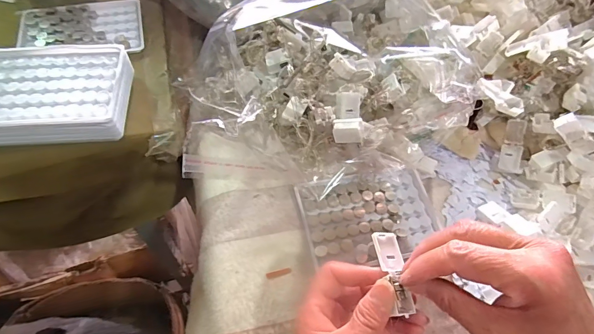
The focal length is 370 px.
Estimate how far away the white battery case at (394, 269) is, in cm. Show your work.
Endpoints: (384, 232), (405, 318)
Real span: about 6.1 cm
Span in pixels = sqrt((405 - 384)^2 + (318 - 232)^2) = 89 px
Distance from the camera = focal length * real span / span in pixels = 370 * 6.1 / 89 = 25.4 cm
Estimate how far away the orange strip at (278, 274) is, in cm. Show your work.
Endpoints: (265, 276), (291, 270)
Real span: about 2.3 cm
Span in pixels = sqrt((291 - 265)^2 + (276 - 270)^2) = 27 px
Distance from the camera = focal length * real span / span in pixels = 370 * 2.3 / 27 = 31.5 cm
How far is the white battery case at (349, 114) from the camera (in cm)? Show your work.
Endpoints: (346, 92), (346, 143)
Real span: about 4.6 cm
Span in pixels = 143 - 92 = 51 px
Distance from the camera = focal length * real span / span in pixels = 370 * 4.6 / 51 = 33.4 cm
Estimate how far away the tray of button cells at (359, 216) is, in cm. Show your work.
Endpoints: (307, 235), (435, 210)
Real span: about 12.6 cm
Span in pixels = sqrt((435 - 307)^2 + (235 - 210)^2) = 130 px
Distance from the camera = focal length * real span / span in pixels = 370 * 12.6 / 130 = 35.9 cm
